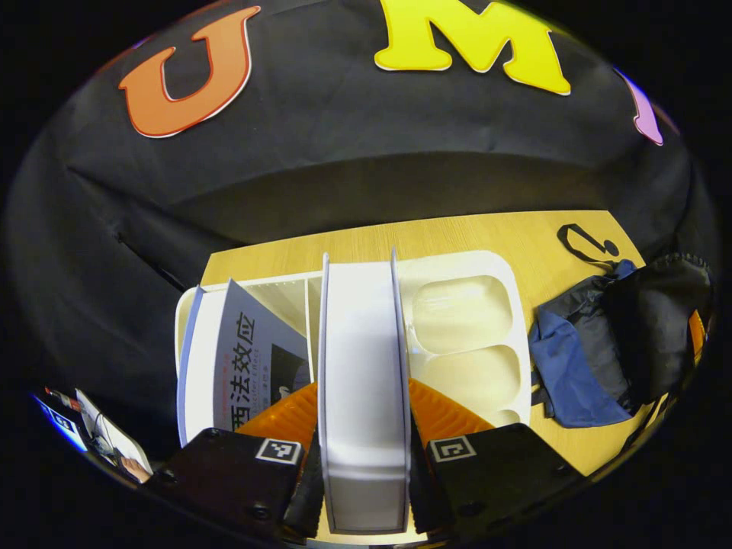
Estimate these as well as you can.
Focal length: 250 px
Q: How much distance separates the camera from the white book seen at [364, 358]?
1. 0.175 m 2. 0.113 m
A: 2
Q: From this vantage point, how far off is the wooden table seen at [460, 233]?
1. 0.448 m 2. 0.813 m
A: 1
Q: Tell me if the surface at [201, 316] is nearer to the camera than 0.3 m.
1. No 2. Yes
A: 2
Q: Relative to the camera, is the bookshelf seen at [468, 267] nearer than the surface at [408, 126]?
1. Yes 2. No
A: 1
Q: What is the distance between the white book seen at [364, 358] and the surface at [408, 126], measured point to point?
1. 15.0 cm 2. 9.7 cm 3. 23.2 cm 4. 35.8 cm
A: 4
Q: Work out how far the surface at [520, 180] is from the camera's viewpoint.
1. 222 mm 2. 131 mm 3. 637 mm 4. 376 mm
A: 4
